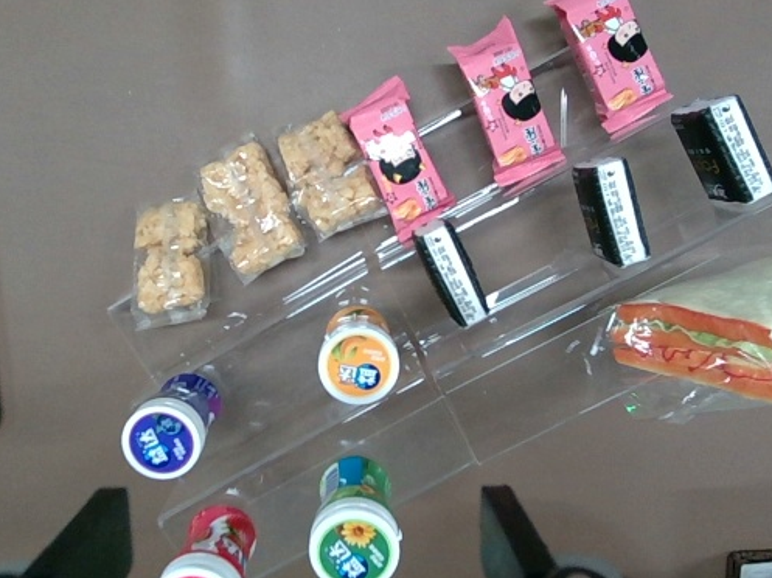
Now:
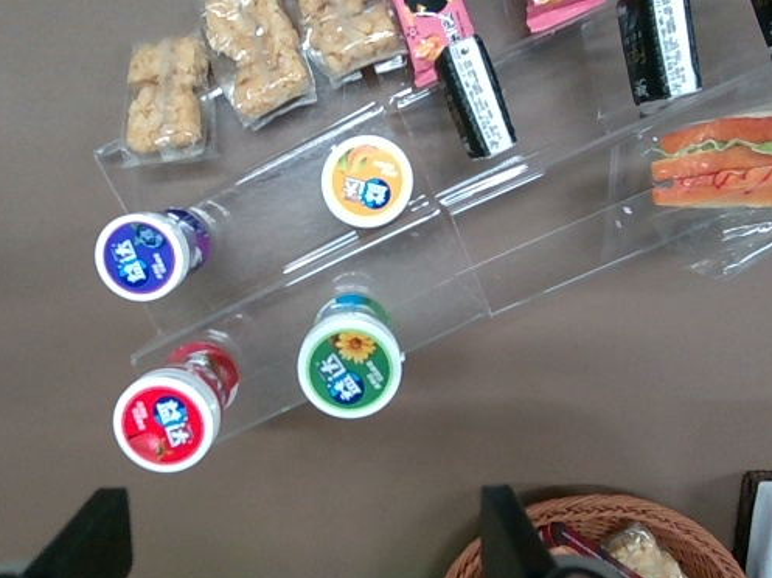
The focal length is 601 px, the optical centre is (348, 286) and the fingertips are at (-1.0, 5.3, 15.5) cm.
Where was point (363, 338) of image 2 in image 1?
[364, 526]
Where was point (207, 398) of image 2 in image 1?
out of view
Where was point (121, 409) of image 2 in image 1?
out of view
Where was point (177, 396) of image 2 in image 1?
out of view
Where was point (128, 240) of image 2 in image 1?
[150, 428]
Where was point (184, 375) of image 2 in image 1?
[209, 560]
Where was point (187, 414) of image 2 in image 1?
out of view
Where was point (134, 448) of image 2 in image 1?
out of view
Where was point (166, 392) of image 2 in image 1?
out of view
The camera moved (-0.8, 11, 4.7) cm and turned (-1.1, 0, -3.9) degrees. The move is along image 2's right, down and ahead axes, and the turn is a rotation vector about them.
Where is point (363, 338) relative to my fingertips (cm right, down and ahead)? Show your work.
Same point in image 1: (364, 526)
Lens distortion: small
Corrected for the turn = (364, 526) rotated by (1.1, 0, 3.9) degrees = (348, 513)
Shift in y = 513 − 338 = 175 px
Pixels from centre = 513 − 286 = 227 px
Depth = (focal length × move down − pixels from centre × move ahead) ÷ shift = (601 × 11 − 227 × 4.7) ÷ 175 = (6611 − 1066.9) ÷ 175 = 5544.1 ÷ 175 = 31.7 cm
Right of the camera = (x − centre x) × depth ÷ focal length = (363 − 348) × 31.7 ÷ 601 = 0.8 cm
Down from the camera = (y − centre y) × depth ÷ focal length = (338 − 286) × 31.7 ÷ 601 = 2.7 cm
From the fingertips = (right, down, depth) − fingertips = (0.8, 2.7, 31.7) − (-1.0, 5.3, 15.5) = (1.8, -2.6, 16.2) cm
Between the fingers? no
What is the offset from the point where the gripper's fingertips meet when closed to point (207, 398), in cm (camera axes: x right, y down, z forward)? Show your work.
Same point in image 1: out of view, so can't triangulate
Estimated depth ≈ 32.3 cm
Right of the camera = (x − centre x) × depth ÷ focal length = (207 − 348) × 32.3 ÷ 601 = -7.6 cm
Down from the camera = (y − centre y) × depth ÷ focal length = (398 − 286) × 32.3 ÷ 601 = 6.0 cm
From the fingertips = (right, down, depth) − fingertips = (-7.6, 6.0, 32.3) − (-1.0, 5.3, 15.5) = (-6.6, 0.7, 16.8) cm
Between the fingers? no
